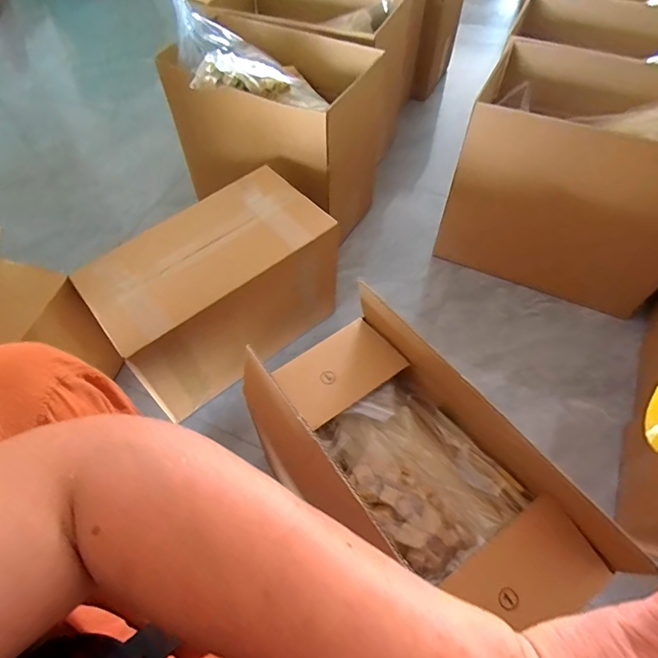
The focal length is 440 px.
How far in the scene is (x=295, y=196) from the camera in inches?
31.06

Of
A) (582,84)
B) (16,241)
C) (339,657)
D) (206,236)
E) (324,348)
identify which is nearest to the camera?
(339,657)

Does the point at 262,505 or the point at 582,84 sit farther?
the point at 582,84

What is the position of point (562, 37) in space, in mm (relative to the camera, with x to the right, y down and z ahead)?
(510, -644, 1064)

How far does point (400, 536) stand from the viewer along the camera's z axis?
1.600ft

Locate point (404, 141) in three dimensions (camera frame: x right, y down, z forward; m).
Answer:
(0.271, -0.694, 1.708)

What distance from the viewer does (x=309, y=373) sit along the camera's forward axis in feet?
1.991

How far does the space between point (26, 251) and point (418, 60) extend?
4.115 feet

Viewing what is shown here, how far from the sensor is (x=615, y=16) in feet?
3.390

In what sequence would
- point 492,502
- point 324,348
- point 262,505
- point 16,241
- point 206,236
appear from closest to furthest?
point 262,505
point 492,502
point 324,348
point 206,236
point 16,241

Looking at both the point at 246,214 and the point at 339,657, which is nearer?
the point at 339,657

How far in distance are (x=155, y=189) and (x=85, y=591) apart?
1.221 meters

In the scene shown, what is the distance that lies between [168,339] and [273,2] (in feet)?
3.481

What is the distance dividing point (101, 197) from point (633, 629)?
1368 millimetres

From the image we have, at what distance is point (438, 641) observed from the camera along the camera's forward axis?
17.0 cm

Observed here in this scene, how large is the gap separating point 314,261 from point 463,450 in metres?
0.420

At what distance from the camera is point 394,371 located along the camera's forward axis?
23.97 inches

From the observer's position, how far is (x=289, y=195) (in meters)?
0.792

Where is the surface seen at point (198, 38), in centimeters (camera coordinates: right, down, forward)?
(-27.9, -61.3, 94.0)

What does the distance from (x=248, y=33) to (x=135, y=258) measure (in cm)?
56.5

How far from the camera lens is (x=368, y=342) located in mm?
642

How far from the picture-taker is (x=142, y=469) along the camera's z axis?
194 mm

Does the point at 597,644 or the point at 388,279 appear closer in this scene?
the point at 597,644
